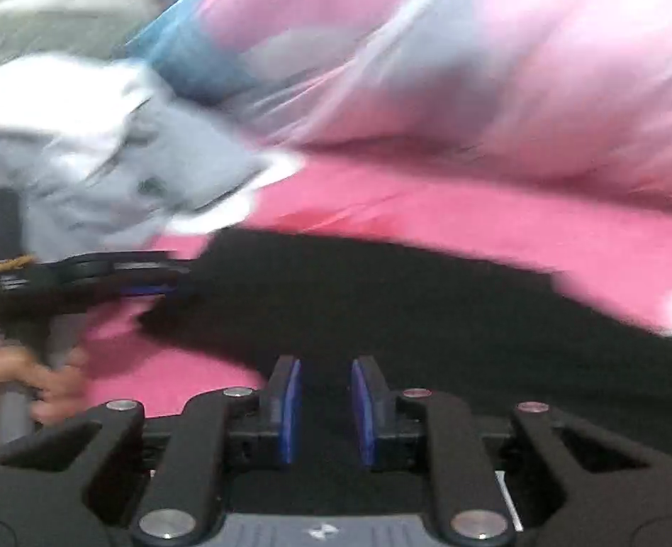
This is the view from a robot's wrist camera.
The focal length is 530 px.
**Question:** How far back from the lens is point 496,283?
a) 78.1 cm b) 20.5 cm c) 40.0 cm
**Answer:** c) 40.0 cm

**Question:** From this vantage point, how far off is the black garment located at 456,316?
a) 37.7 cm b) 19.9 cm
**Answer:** a) 37.7 cm

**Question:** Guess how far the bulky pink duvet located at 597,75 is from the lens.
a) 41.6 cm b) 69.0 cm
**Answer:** a) 41.6 cm

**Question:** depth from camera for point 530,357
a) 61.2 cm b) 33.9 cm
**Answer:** b) 33.9 cm

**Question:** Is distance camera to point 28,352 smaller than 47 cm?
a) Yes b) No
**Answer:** a) Yes

